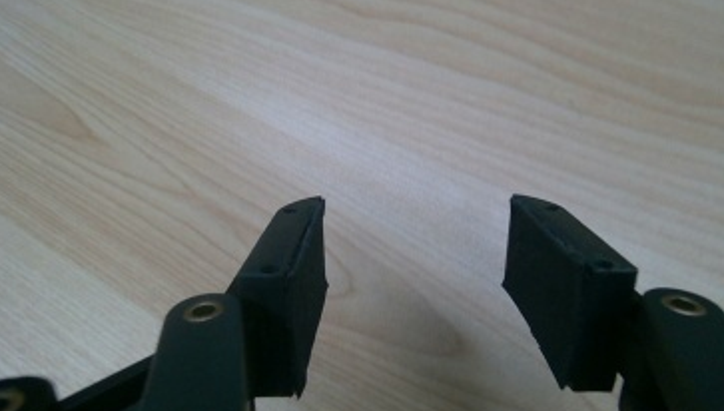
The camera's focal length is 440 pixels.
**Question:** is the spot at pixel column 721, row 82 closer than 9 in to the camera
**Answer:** yes

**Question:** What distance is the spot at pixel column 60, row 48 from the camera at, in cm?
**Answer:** Estimated at 20 cm.

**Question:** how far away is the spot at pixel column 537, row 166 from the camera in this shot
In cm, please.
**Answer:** It's about 15 cm away.

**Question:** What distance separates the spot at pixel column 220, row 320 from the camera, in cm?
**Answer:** It's roughly 7 cm from the lens.

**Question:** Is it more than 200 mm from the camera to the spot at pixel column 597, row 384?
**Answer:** no

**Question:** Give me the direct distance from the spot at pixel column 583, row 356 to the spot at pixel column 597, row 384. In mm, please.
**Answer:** My estimate is 6 mm.

